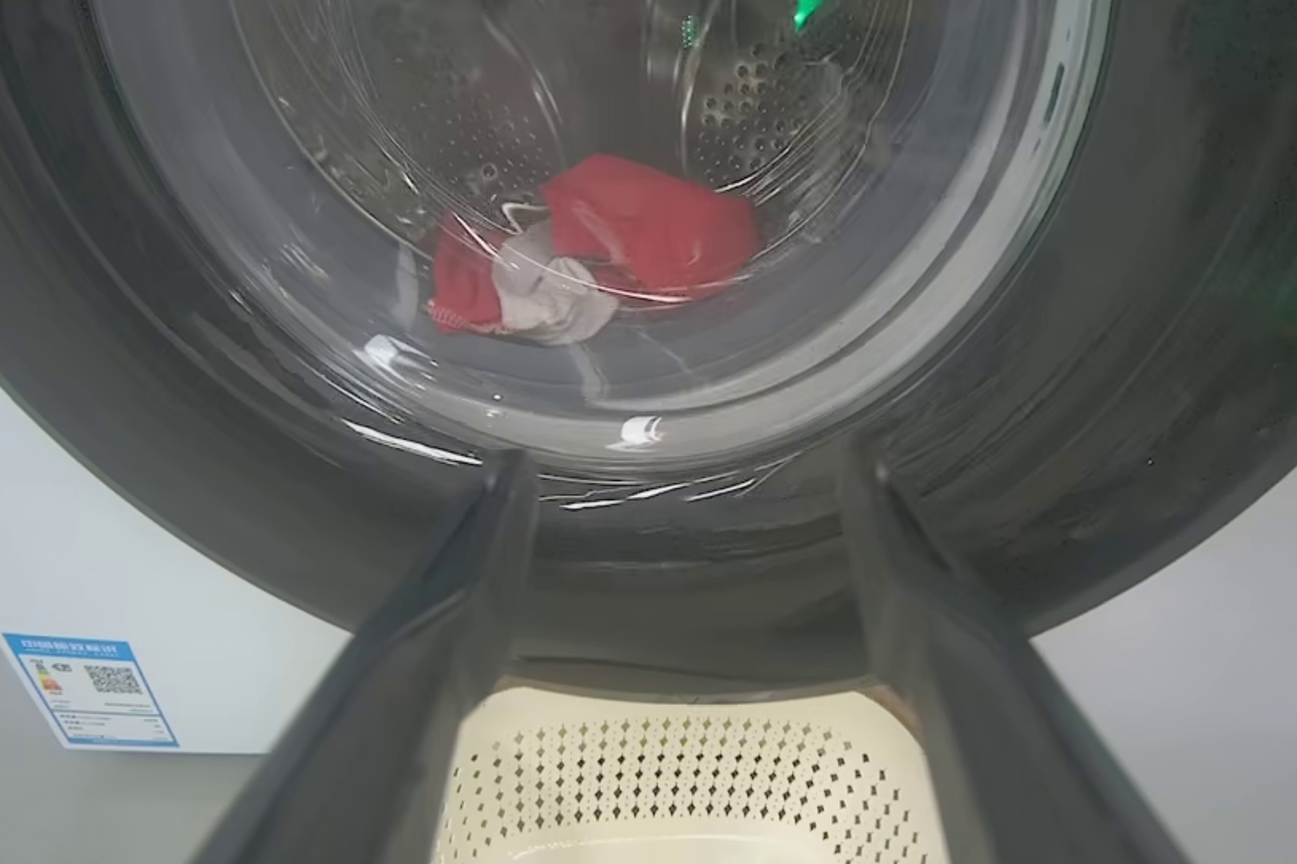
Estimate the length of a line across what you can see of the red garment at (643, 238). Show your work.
True size ≈ 5.2 cm
Opposite edges: (631, 276), (665, 173)
Apparent size = √((665 - 631)² + (276 - 173)²) = 108 px
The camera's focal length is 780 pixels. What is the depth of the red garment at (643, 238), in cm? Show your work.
Depth = focal length · true size / apparent size = 780 · 5.2 / 108 = 37.6 cm
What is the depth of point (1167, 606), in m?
0.690
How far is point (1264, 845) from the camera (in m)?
0.511
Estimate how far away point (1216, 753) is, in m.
0.570
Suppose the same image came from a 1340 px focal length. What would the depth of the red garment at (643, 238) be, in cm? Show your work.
Depth = focal length · true size / apparent size = 1340 · 5.2 / 108 = 64.5 cm
